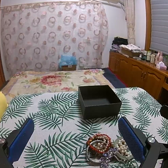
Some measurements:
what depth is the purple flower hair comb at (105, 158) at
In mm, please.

186 millimeters

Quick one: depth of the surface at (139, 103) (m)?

0.415 meters

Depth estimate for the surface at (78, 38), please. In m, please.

2.055 meters

